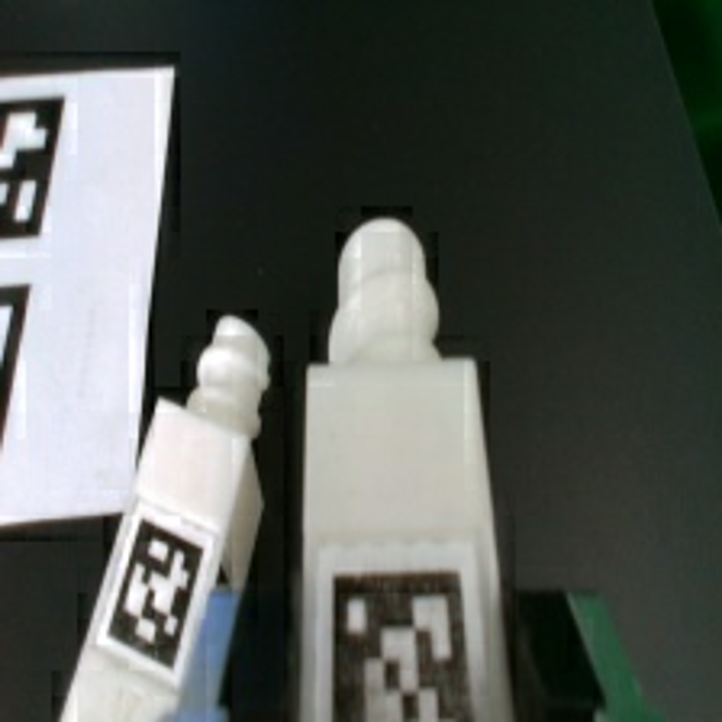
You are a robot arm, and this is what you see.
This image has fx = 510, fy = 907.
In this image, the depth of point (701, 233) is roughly 222 millimetres.
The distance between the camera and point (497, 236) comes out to 218 millimetres.
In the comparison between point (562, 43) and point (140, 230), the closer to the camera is point (140, 230).
